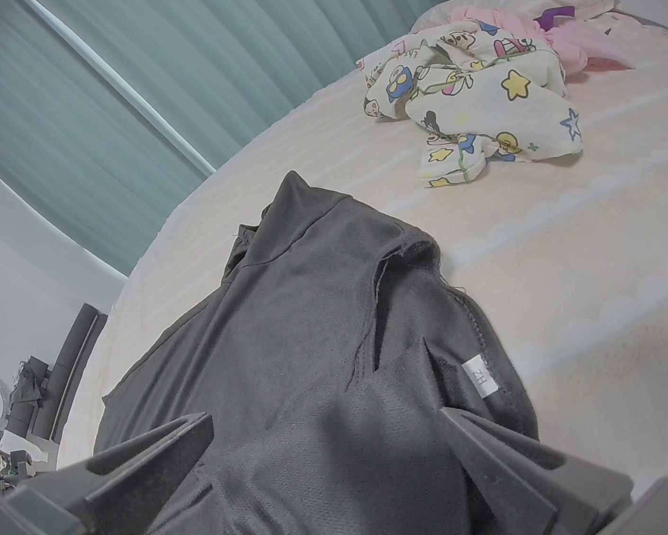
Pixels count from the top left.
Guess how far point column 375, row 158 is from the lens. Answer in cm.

~28.7 cm

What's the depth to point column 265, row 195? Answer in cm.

~42.4 cm

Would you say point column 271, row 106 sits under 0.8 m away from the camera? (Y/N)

N

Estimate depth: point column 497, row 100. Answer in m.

~0.151 m

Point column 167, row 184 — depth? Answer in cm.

~147.6 cm

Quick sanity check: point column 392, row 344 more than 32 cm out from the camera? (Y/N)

N

